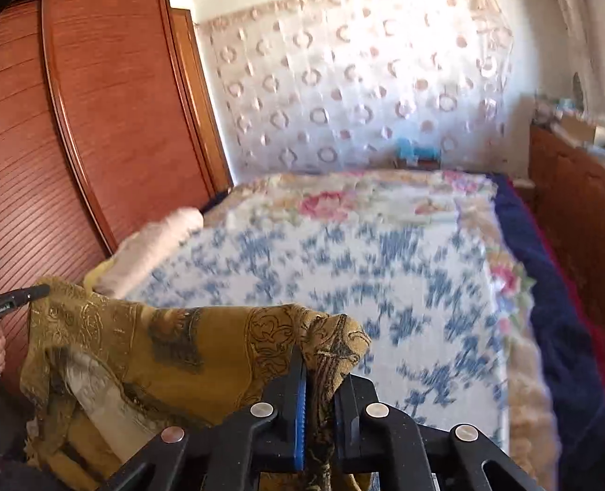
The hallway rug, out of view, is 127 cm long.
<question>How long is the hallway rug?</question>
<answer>The hallway rug is 127 cm long.</answer>
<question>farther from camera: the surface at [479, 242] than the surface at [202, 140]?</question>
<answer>No.</answer>
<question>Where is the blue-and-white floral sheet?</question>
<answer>The blue-and-white floral sheet is on the bed.</answer>
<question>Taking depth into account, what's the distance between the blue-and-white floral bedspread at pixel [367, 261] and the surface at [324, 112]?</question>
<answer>1.86 m.</answer>
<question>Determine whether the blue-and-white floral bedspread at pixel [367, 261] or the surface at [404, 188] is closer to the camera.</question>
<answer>The blue-and-white floral bedspread at pixel [367, 261].</answer>
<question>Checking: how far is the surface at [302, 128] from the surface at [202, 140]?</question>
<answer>0.89 m.</answer>
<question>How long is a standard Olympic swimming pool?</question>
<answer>A standard Olympic swimming pool is 50 metres long.</answer>
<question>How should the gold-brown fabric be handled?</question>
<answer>Grip it firmly by an edge and move it slowly so it doesn't snag or bunch up.</answer>
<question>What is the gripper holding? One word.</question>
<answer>Cloth</answer>
